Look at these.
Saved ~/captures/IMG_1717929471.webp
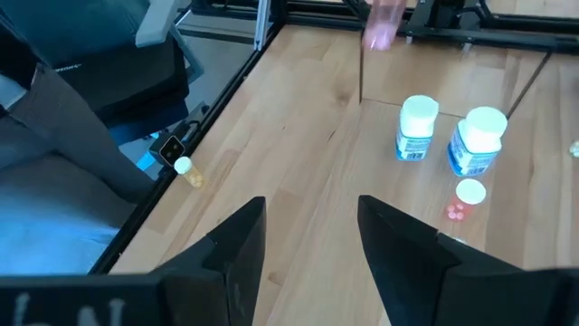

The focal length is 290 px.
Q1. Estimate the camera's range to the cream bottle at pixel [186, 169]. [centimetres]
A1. 45.5 cm

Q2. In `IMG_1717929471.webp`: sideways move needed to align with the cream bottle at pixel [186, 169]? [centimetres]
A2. Left 16.9 cm

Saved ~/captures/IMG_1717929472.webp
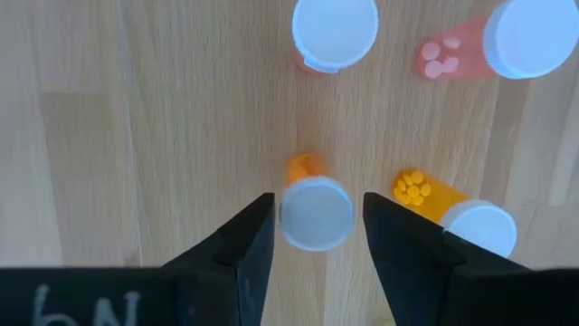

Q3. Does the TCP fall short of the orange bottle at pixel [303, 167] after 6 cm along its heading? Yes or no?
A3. No

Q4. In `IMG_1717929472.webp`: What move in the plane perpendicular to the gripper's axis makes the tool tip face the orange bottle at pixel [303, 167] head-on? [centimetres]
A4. Left 0.3 cm / up 0.1 cm

